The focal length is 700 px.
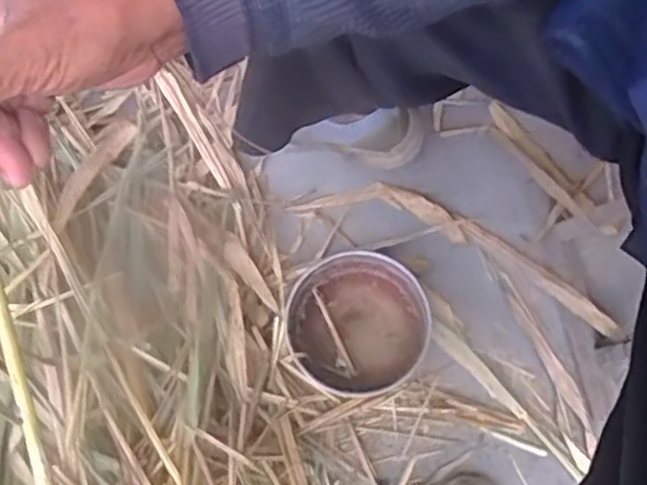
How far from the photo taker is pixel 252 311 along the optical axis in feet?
2.72

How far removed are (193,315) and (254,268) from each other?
0.325ft

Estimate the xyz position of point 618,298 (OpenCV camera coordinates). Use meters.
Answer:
(0.355, 0.067, 0.845)

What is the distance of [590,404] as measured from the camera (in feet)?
2.65

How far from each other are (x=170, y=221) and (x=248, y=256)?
10.4 centimetres

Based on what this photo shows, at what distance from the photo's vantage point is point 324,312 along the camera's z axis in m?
0.84

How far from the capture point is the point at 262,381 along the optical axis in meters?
0.78

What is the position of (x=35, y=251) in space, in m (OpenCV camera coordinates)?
(-0.310, 0.010, 0.747)

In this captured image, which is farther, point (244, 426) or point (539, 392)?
point (539, 392)

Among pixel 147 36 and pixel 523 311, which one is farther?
pixel 523 311

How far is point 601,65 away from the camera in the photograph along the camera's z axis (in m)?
0.41

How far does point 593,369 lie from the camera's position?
31.71 inches

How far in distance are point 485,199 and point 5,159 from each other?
0.66 meters

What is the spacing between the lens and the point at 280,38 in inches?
14.22

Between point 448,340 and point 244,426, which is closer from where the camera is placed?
point 244,426

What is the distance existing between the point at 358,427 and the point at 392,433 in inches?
1.62

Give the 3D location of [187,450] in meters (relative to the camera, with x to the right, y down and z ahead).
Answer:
(-0.136, 0.207, 0.694)

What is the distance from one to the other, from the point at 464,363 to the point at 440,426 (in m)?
0.08

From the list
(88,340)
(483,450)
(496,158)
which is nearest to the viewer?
(88,340)

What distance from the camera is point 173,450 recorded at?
697mm

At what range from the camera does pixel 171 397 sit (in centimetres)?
75.5

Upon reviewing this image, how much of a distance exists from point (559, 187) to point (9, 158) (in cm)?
69.4

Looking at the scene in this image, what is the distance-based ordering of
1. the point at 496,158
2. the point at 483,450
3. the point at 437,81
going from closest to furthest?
the point at 437,81 < the point at 483,450 < the point at 496,158
